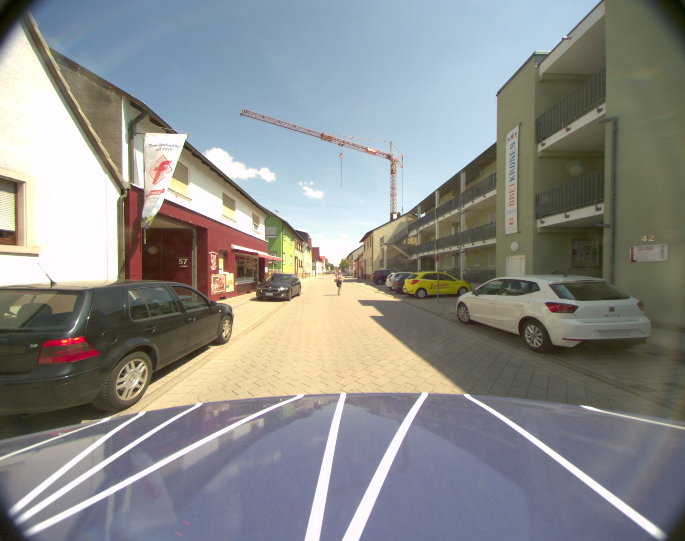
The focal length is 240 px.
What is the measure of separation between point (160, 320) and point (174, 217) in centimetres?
708

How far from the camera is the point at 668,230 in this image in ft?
18.9

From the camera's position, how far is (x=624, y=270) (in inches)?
262

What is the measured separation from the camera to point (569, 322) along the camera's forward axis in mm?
4054

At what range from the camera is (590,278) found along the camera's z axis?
32.0 feet

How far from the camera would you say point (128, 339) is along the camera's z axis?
9.31 ft

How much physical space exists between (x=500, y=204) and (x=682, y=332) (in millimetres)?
7681

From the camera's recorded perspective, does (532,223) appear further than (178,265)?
No

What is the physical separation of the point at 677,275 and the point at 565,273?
13.9 ft

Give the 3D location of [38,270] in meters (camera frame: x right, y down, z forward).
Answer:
(-6.36, -0.05, 5.00)

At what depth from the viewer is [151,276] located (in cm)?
1088

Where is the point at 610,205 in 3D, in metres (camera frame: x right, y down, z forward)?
(7.75, -1.97, 7.00)

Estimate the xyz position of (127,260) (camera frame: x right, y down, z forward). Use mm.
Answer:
(-6205, -365, 6909)

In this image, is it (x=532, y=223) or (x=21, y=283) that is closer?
(x=21, y=283)

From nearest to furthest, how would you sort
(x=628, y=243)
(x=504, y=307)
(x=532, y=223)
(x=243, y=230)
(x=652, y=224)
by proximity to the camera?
(x=504, y=307) < (x=652, y=224) < (x=628, y=243) < (x=532, y=223) < (x=243, y=230)

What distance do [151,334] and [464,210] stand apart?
20435 mm

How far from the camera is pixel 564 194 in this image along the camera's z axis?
846 centimetres

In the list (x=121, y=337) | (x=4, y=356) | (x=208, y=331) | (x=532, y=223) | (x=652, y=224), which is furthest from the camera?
(x=532, y=223)

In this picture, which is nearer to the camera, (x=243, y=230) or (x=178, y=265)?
(x=178, y=265)

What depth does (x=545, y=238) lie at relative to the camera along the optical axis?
31.6ft

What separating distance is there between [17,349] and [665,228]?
37.7 feet

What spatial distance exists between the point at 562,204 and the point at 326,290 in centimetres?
1506

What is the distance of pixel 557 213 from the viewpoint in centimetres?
962
